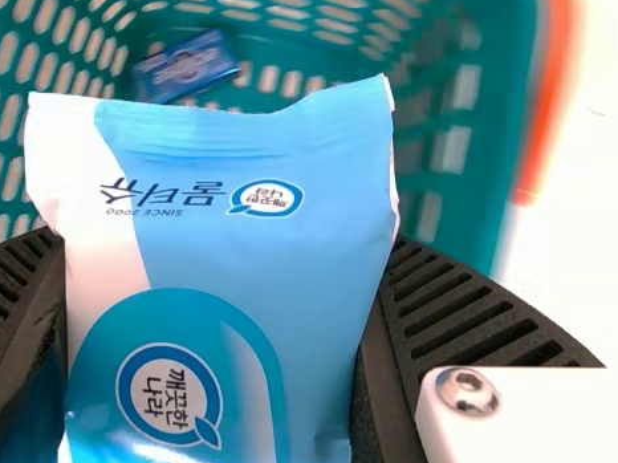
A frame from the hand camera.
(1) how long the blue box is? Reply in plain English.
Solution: Best guess, 78 millimetres.
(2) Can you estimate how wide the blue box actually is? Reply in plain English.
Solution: About 40 millimetres.
